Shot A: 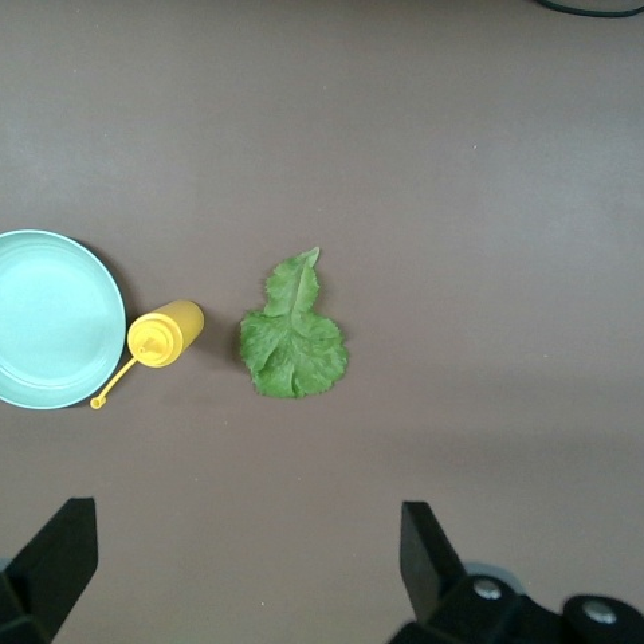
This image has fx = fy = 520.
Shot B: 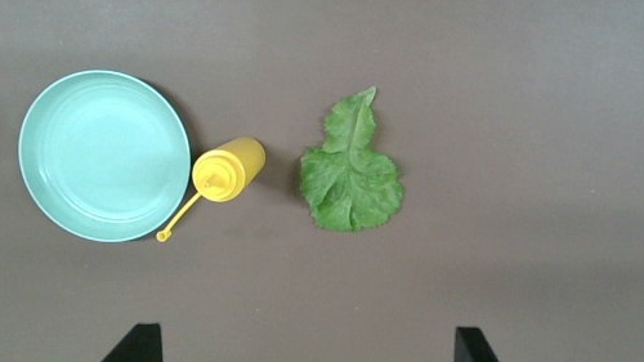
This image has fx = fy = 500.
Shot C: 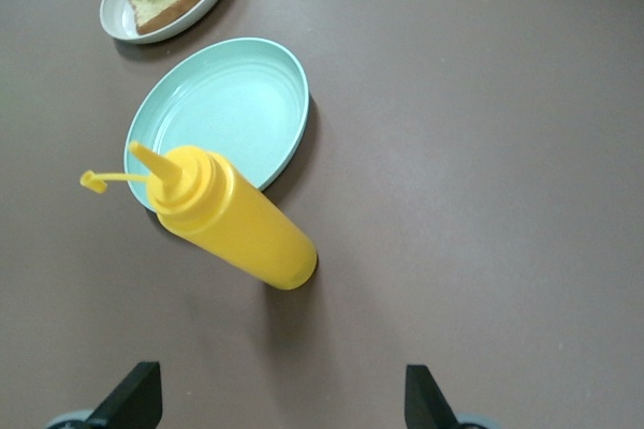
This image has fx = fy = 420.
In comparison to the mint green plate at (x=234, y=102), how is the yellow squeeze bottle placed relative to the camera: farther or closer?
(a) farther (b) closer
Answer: b
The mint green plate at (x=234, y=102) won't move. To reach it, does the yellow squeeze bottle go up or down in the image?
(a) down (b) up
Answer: b
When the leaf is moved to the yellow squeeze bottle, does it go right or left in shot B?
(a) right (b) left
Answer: b
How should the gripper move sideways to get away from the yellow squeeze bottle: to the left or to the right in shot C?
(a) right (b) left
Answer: a
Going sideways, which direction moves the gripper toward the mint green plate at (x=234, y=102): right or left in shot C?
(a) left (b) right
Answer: a
